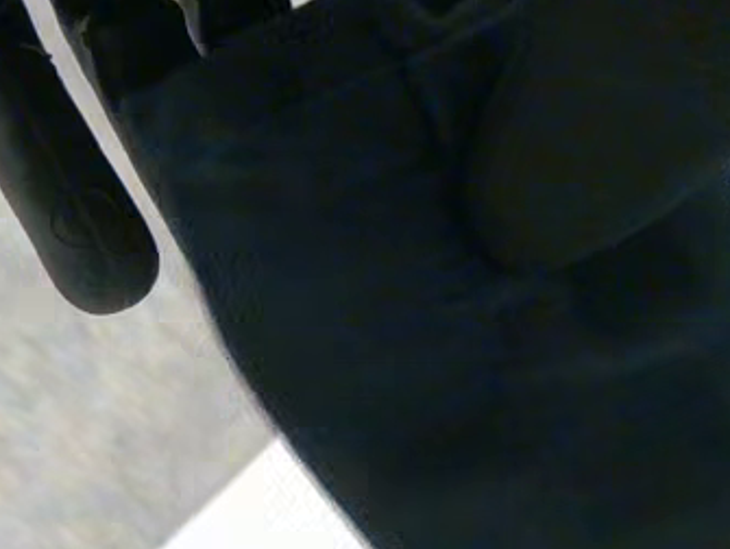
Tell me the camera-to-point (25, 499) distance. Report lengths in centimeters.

~71.3 centimeters

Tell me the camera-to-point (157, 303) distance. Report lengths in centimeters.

~75.0 centimeters

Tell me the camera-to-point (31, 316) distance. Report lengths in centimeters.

~70.8 centimeters

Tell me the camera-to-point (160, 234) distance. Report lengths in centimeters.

~74.8 centimeters

